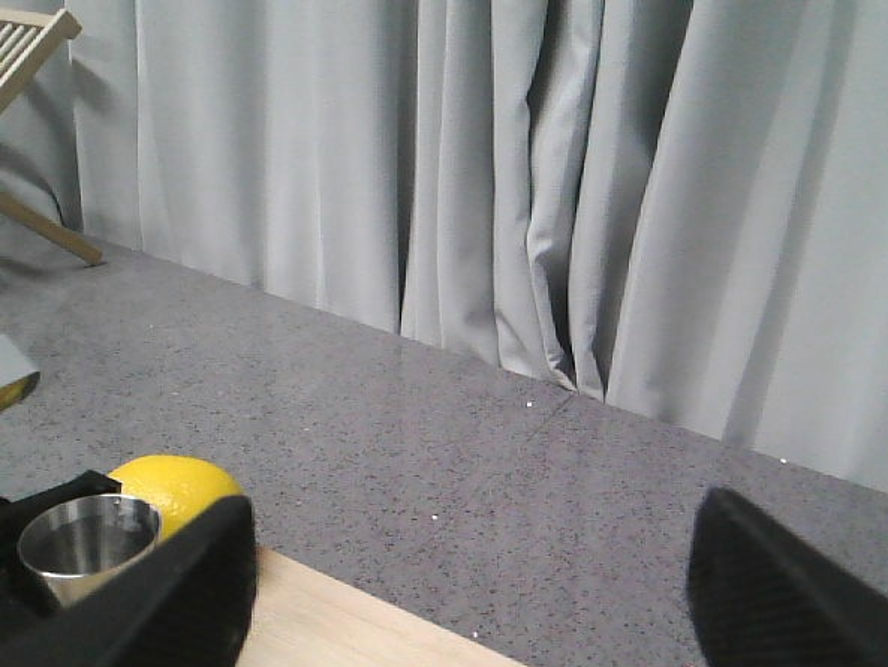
Prompt: The gripper needs to line up with the lemon @ 181,486; what side-to-side move does that take, in centimeters?
Response: Left 15.4 cm

Prompt: If the end effector travels 10 cm straight along where it's pointed, does it stop short of the lemon @ 181,486? Answer yes or no.
Response: Yes

